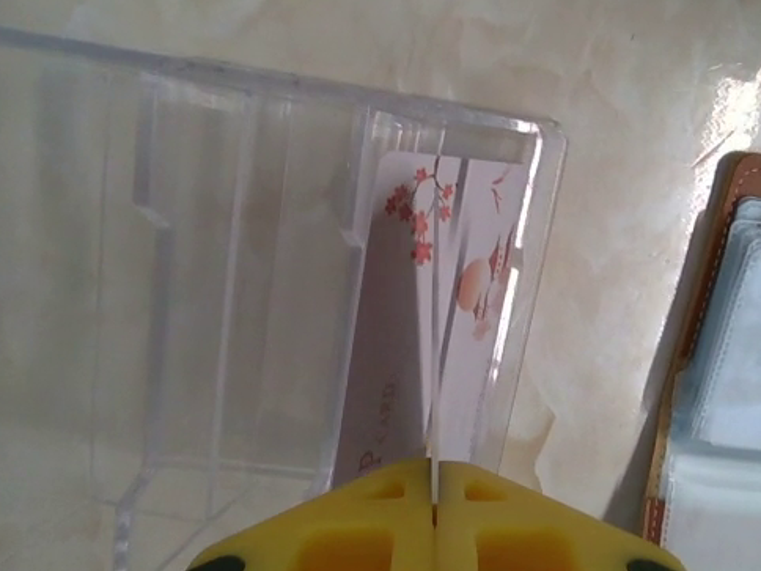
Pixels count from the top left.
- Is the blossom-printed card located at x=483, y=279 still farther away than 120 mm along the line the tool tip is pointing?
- no
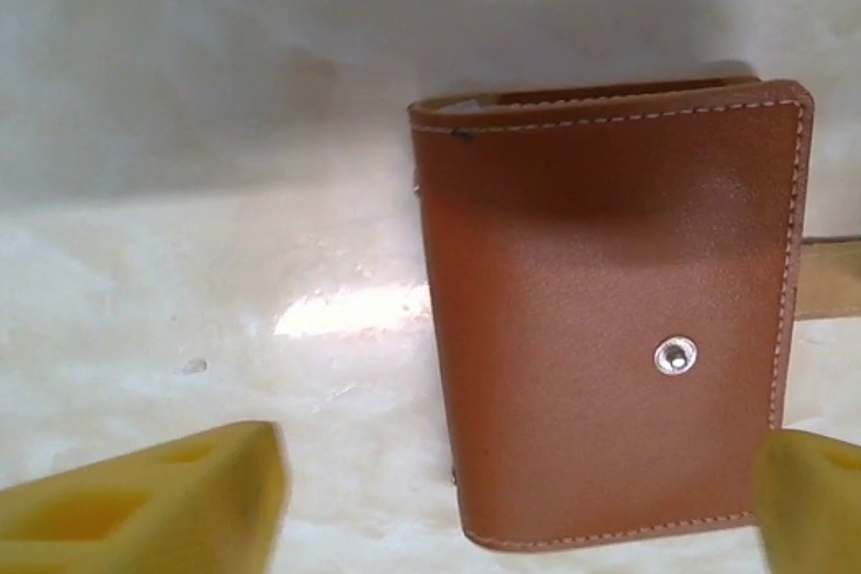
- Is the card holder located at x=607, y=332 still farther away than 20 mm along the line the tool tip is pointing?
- yes
